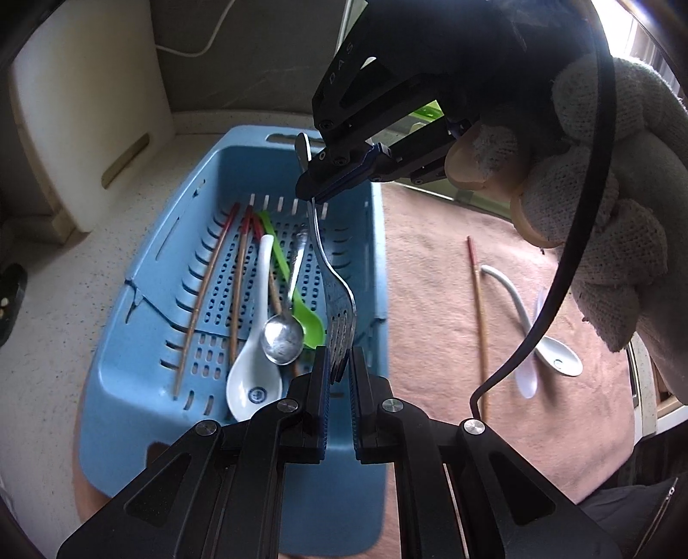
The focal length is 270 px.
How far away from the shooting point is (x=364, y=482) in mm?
104

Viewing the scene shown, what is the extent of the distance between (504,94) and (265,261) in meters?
0.216

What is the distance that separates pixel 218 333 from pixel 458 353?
0.685 ft

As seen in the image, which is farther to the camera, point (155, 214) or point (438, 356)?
point (155, 214)

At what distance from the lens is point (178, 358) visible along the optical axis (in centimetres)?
18.8

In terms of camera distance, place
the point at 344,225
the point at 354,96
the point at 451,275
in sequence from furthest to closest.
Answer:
the point at 344,225, the point at 451,275, the point at 354,96

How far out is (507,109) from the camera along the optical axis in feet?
0.199

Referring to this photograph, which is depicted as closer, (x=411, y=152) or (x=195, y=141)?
(x=411, y=152)

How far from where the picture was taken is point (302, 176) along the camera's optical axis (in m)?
0.150

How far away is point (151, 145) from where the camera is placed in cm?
32.4

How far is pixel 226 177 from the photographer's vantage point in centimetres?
26.1

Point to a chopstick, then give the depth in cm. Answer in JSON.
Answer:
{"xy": [477, 301], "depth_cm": 24.4}

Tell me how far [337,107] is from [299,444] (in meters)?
0.123

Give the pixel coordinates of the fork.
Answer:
(333, 275)

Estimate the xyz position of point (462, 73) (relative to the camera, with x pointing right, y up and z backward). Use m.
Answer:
(0.045, 0.078, -0.065)

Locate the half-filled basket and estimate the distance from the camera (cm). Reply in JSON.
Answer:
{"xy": [142, 275], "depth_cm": 15.1}

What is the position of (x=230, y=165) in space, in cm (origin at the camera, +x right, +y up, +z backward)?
(-12.1, 13.4, -25.5)

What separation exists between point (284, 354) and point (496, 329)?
203mm

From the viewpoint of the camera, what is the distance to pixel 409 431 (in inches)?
2.62

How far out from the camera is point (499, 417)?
18.2 cm
